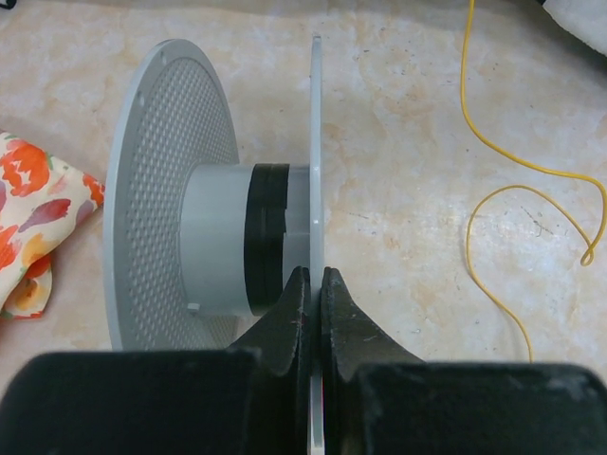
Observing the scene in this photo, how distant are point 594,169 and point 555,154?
0.033 meters

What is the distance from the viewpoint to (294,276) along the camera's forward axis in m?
0.139

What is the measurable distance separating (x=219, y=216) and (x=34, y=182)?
219 millimetres

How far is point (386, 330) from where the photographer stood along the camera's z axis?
0.312m

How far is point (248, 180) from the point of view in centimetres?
19.2

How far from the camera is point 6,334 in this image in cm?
33.9

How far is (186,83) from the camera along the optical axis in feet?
0.626

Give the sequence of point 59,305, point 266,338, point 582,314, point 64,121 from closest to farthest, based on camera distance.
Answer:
point 266,338
point 582,314
point 59,305
point 64,121

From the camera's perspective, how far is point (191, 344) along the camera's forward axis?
19.5cm

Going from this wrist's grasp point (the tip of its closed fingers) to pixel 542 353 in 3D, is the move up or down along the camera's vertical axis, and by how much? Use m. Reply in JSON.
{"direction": "down", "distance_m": 0.074}

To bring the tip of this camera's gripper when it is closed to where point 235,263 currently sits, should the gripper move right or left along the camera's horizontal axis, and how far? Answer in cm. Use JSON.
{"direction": "left", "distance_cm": 3.6}

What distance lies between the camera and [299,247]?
18.5cm

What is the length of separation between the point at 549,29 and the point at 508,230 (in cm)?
20.2

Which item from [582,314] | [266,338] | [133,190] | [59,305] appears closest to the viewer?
[266,338]

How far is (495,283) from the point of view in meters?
0.313

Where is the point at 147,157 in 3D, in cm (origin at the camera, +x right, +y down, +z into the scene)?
(-5.9, -2.7, 15.8)

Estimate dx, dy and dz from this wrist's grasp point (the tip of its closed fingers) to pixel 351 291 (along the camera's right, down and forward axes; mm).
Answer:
(32, 31, 173)

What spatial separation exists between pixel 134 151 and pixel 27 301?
248 millimetres

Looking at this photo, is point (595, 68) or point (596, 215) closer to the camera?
point (596, 215)

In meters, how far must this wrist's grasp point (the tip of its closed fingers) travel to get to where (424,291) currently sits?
0.192

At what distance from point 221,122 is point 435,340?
219mm

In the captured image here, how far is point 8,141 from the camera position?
0.328 metres

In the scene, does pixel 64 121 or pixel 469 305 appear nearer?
pixel 469 305

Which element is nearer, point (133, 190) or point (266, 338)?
point (266, 338)

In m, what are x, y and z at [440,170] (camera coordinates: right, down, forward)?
(0.116, -0.048, 0.341)

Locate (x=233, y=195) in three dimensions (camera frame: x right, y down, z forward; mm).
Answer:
(-32, -14, 188)

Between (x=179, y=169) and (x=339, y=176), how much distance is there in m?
0.186
